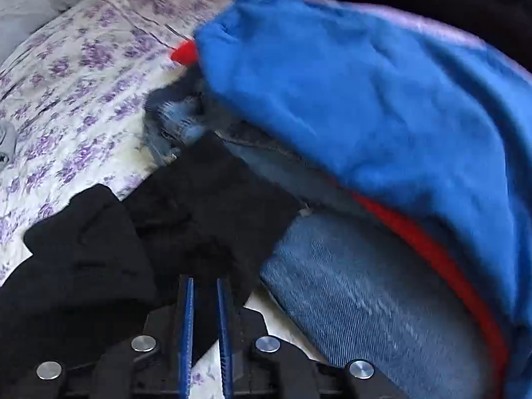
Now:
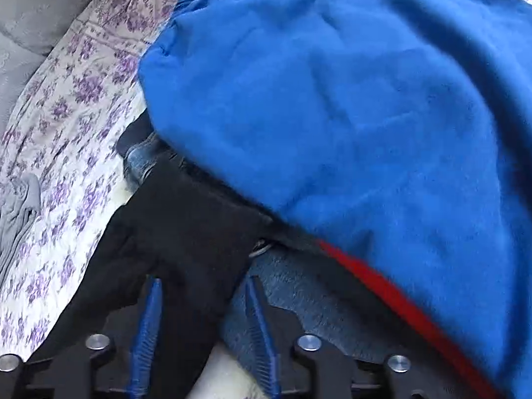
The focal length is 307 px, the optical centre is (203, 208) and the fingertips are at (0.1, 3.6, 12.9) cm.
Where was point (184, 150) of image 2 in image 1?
[245, 110]
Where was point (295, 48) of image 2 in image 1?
[352, 60]
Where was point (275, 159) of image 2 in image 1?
[338, 134]
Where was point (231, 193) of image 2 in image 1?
[288, 154]
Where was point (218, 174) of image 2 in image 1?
[283, 134]
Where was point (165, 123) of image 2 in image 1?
[227, 85]
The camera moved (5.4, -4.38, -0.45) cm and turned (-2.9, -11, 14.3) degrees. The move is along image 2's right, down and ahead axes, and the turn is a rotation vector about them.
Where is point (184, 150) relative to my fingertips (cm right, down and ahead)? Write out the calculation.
In image 1: (245, 110)
Lens distortion: small
Corrected for the turn = (245, 110) rotated by (2.9, 11, -14.3) degrees = (279, 73)
Parallax in x = 279 - 184 = 95 px
Pixels from centre = 279 - 203 = 76 px
Depth = (focal length * move right - pixels from centre * move ahead) / parallax = (307 * 5.4 - 76 * (-0.45)) / 95 = (1657.8 - (-34.2)) / 95 = 1692 / 95 = 17.8 cm
Right of the camera = (x - centre x) * depth / focal length = (184 - 203) * 17.8 / 307 = -1.1 cm
Down from the camera = (y - centre y) * depth / focal length = (150 - 208) * 17.8 / 307 = -3.4 cm
Offset = (right, down, depth) - fingertips = (-1.1, -3.4, 17.8) - (0.1, 3.6, 12.9) = (-1.2, -7.0, 4.9) cm
Between the fingers? no
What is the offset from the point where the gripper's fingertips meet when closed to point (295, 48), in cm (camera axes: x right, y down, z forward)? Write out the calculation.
In image 1: (352, 60)
Lens distortion: too large to triangulate
Depth by eye ≈ 14.5 cm
Right of the camera ≈ 5.0 cm
Down from the camera ≈ -8.7 cm
Offset = (right, down, depth) - fingertips = (5.0, -8.7, 14.5) - (0.1, 3.6, 12.9) = (4.9, -12.3, 1.6) cm
Between the fingers? no
